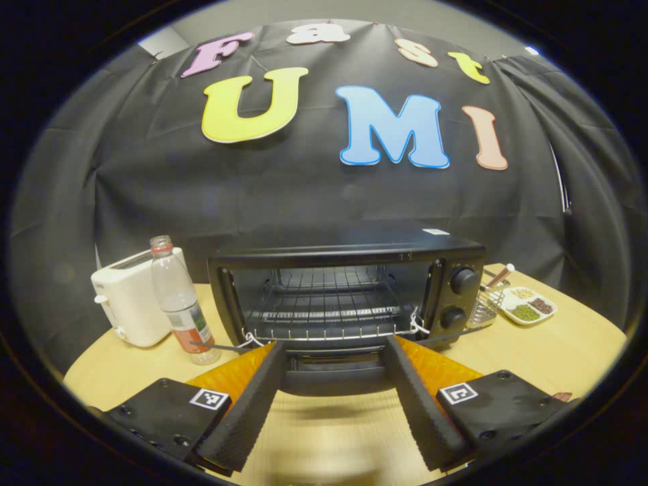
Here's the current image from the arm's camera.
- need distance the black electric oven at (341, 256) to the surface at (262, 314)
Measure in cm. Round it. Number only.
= 22
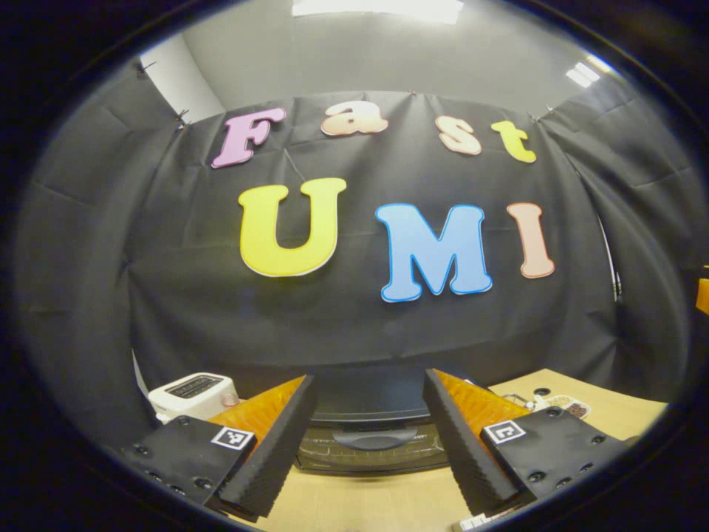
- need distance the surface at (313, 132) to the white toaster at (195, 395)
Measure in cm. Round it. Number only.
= 105
